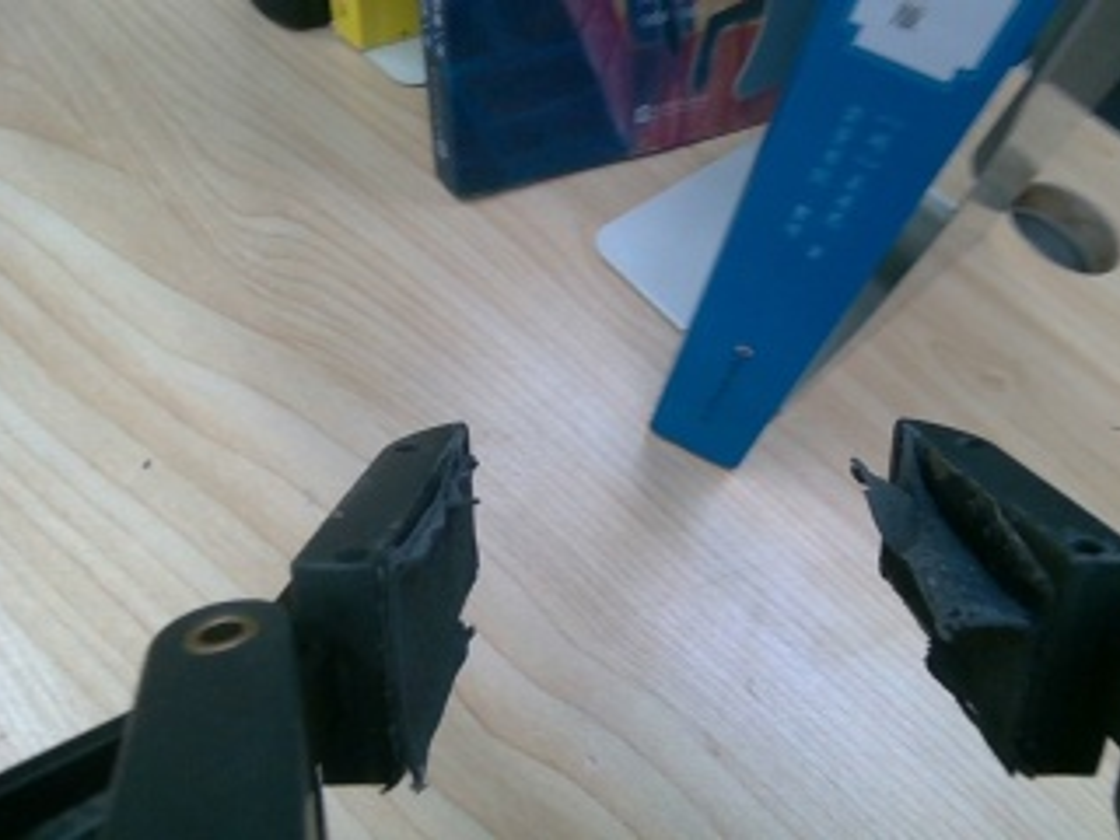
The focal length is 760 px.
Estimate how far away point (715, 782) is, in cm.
17.3
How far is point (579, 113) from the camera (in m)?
0.25
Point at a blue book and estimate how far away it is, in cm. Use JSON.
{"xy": [904, 61], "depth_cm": 11.1}
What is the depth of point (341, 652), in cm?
6.8
